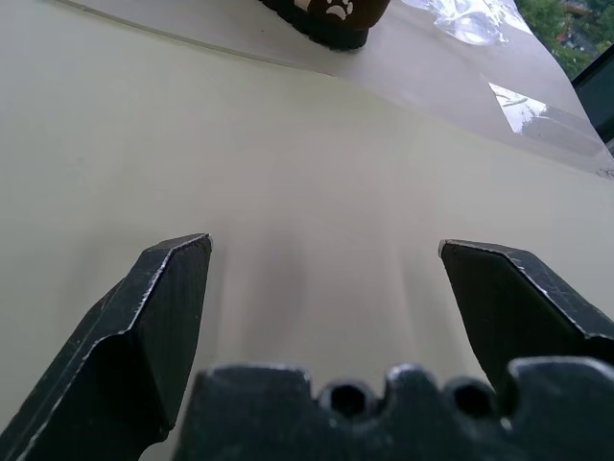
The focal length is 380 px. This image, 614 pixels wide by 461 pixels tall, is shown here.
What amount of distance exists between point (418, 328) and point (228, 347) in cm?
5.0

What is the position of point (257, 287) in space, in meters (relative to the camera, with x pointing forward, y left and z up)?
(0.104, 0.012, -0.016)

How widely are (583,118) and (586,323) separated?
31.5cm

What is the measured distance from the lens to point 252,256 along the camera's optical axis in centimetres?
10.9

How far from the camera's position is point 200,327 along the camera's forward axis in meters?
0.092

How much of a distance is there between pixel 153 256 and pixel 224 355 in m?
0.033

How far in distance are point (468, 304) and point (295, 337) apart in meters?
0.043

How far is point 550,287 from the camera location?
0.210ft

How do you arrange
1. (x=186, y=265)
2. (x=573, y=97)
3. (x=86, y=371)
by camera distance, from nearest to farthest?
(x=86, y=371), (x=186, y=265), (x=573, y=97)

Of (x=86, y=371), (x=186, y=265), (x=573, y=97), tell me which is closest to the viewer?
(x=86, y=371)

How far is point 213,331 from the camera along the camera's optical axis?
92 mm

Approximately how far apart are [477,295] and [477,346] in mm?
11

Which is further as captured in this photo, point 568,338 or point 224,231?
point 224,231

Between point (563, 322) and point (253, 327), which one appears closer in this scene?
point (563, 322)

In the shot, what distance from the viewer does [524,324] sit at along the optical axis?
66 millimetres

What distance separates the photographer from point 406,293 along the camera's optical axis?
0.107 metres

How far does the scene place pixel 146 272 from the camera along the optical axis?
67 millimetres

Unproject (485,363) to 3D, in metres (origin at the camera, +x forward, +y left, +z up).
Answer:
(0.078, -0.038, -0.028)

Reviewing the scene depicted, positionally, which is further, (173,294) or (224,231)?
(224,231)

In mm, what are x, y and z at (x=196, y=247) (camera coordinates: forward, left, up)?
(87, 24, -4)

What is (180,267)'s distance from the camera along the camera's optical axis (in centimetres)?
7.6

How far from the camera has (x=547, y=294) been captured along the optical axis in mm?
63
